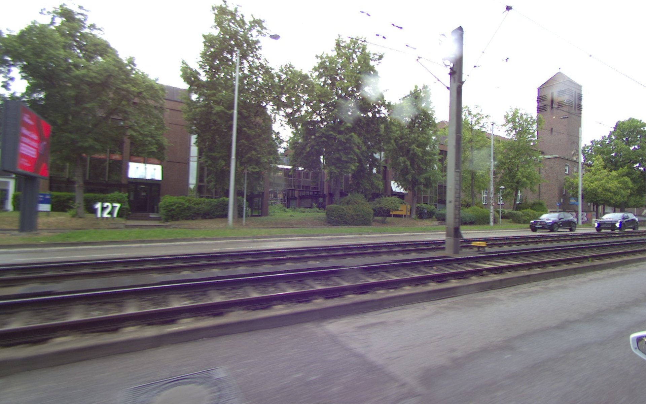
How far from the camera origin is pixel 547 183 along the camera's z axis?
164ft

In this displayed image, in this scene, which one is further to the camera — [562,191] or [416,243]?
[562,191]

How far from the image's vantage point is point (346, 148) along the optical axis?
25643 mm

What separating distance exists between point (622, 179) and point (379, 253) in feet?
169

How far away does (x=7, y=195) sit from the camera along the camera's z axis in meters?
26.8

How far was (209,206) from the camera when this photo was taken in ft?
80.9

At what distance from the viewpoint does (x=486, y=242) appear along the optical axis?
13568 mm

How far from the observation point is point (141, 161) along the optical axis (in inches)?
1098

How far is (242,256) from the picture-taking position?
9810mm

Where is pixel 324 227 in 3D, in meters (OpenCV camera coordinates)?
(-0.08, 1.46, 22.02)

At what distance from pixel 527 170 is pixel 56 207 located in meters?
49.8

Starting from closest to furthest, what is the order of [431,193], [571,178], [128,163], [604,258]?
[604,258], [128,163], [431,193], [571,178]

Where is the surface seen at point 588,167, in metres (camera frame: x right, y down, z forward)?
(36.52, -4.94, 45.93)

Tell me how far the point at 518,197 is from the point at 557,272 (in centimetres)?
4294

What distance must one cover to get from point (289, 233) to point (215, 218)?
695 centimetres

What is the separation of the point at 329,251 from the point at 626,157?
65.2 meters

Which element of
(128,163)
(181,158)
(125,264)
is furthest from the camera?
(181,158)

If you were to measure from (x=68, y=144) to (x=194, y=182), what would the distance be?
1022cm

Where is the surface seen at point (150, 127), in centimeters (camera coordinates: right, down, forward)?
(-1071, -453, 2031)

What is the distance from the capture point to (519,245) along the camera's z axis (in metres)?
12.5

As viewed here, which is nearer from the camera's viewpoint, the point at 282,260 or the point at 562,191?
the point at 282,260

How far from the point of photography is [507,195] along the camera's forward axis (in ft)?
158

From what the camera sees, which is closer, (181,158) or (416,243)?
(416,243)
